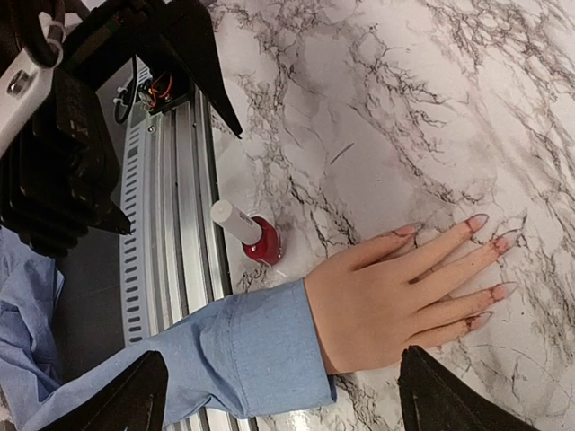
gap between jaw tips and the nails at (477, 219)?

roughly 181 mm

